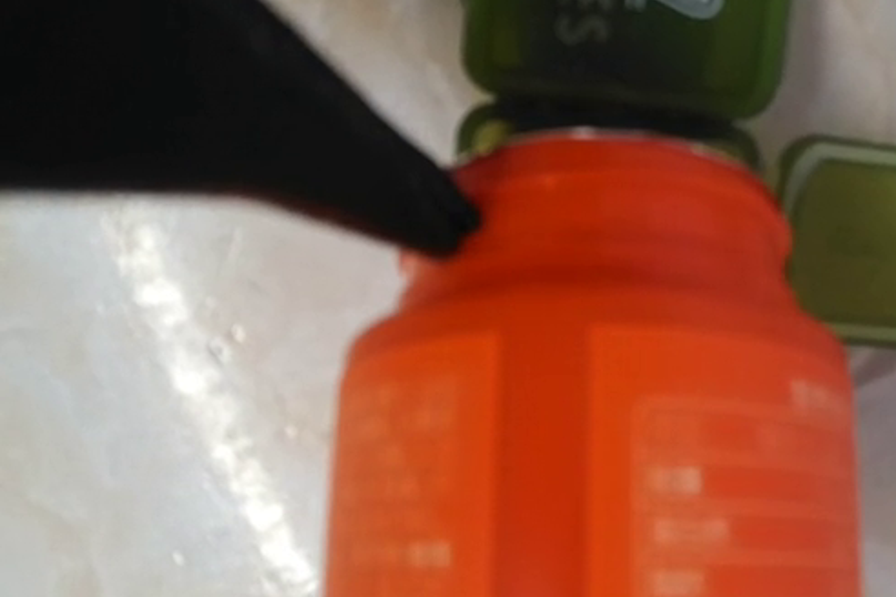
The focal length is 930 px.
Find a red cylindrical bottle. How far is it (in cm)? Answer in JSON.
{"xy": [596, 474], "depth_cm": 6.5}
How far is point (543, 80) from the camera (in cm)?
11.2
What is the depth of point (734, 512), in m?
0.07
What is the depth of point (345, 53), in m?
0.13
